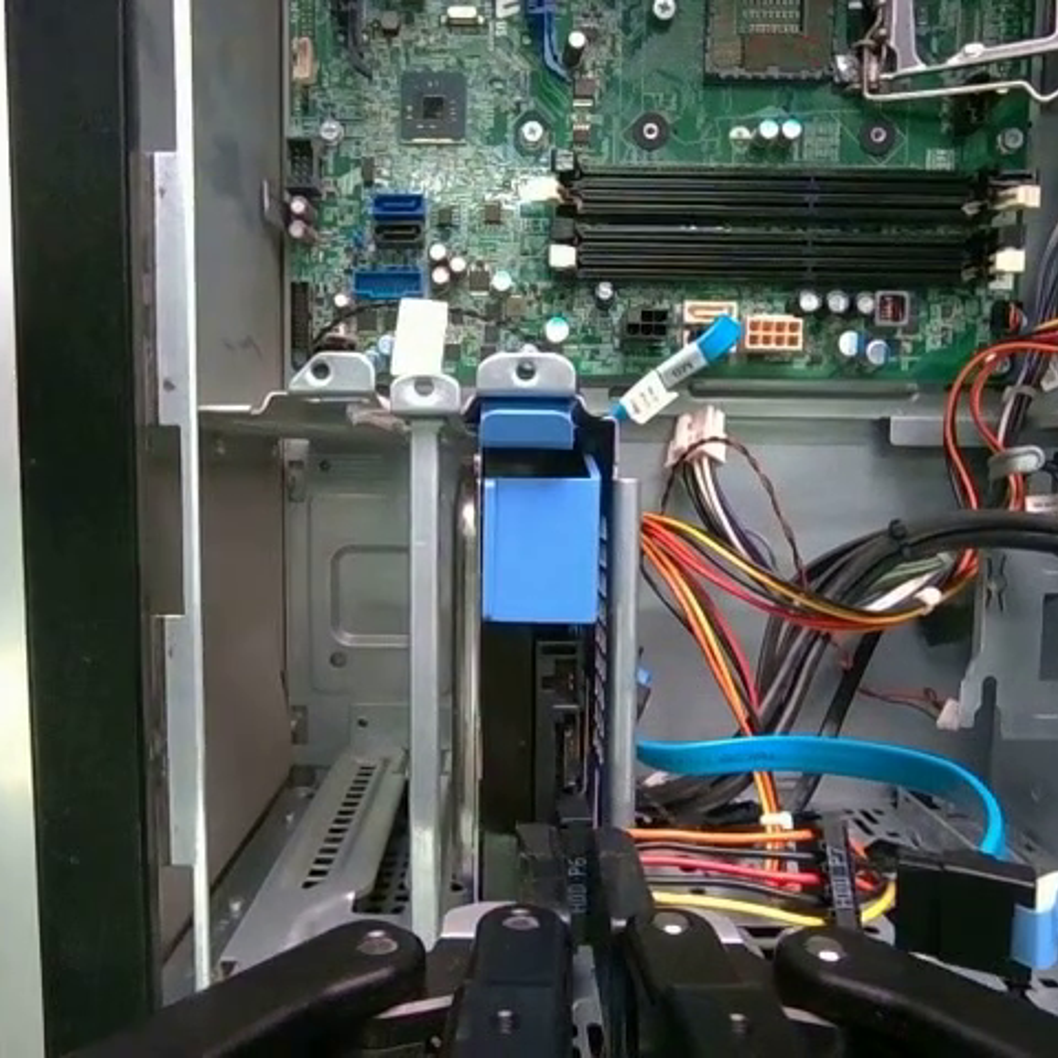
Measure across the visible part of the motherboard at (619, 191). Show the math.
Physical span ~ 23.0 cm
Edges: (285, 191), (1006, 191)
Span in the image = 1006 - 285 = 721 px
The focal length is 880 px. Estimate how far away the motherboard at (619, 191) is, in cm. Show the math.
Distance = focal length * physical span / span in the image = 880 * 23.0 / 721 = 28.1 cm
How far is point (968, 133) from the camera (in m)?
0.285
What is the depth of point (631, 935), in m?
0.112
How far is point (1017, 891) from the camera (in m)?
0.109
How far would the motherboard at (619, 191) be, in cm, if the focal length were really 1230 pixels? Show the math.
Distance = focal length * physical span / span in the image = 1230 * 23.0 / 721 = 39.2 cm
